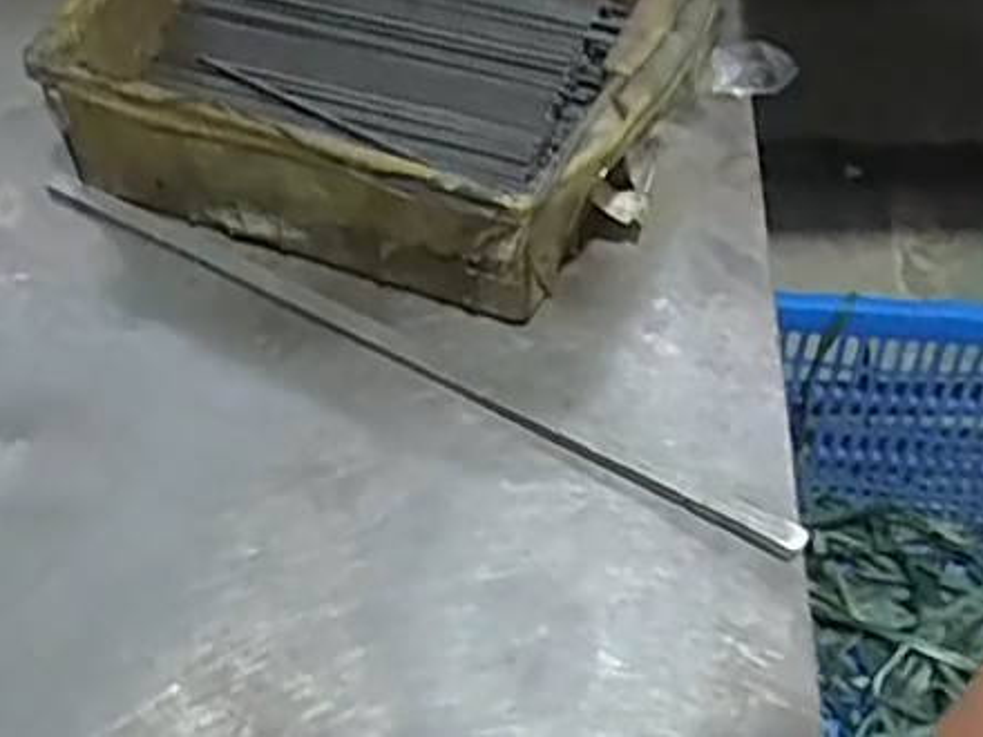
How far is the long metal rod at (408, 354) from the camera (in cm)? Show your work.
Edge pixels: (52, 177), (806, 546)
Actual span: about 34.0 cm
Span in pixels = sqrt((806 - 52)^2 + (546 - 177)^2) = 839 px
Focal length: about 1280 px
Depth = focal length * actual span / span in pixels = 1280 * 34.0 / 839 = 51.9 cm
